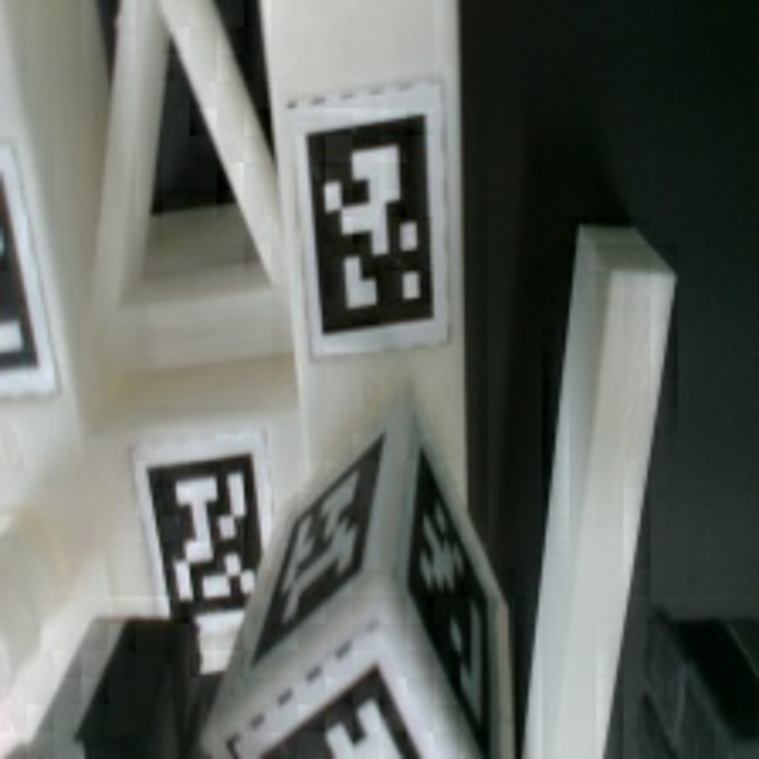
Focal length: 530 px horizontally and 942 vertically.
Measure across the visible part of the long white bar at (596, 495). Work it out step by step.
True span ≈ 3.2 cm
Edges: (553, 491), (641, 501)
Apparent span = √((641 − 553)² + (501 − 491)²) = 89 px
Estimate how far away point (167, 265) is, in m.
0.11
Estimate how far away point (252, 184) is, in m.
0.10
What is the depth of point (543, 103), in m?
0.18
